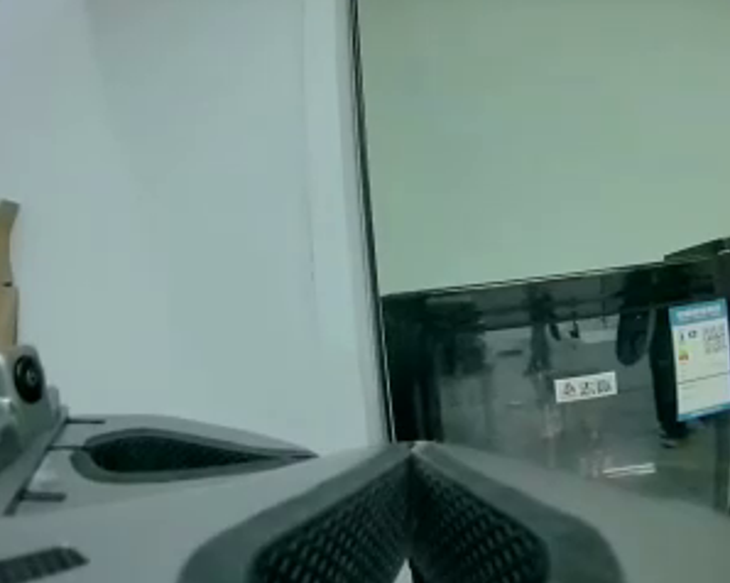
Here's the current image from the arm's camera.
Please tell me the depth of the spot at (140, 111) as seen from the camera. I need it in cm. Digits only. 111.0
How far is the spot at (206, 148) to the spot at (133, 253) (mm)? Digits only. 409
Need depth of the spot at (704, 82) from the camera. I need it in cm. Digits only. 89.4
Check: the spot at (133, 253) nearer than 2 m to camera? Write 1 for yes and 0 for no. 1
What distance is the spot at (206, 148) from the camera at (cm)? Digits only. 105.0
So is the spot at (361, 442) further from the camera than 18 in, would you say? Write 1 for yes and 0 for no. 1
